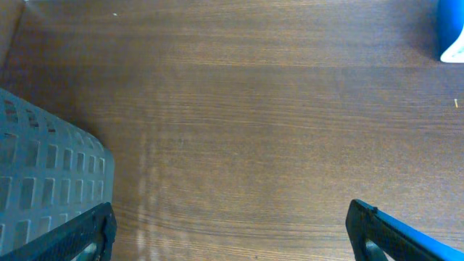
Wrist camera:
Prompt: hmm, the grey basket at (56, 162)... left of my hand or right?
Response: left

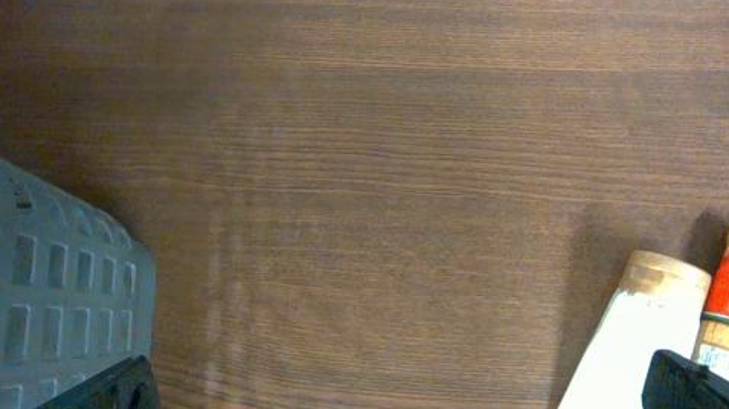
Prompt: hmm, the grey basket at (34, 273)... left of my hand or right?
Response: left

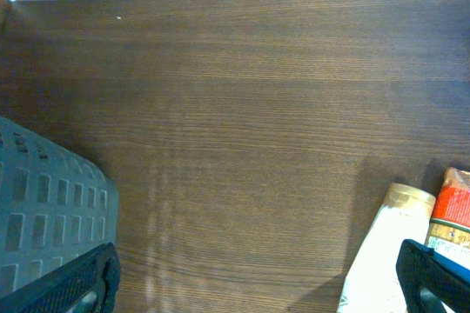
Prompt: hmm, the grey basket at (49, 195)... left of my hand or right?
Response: left

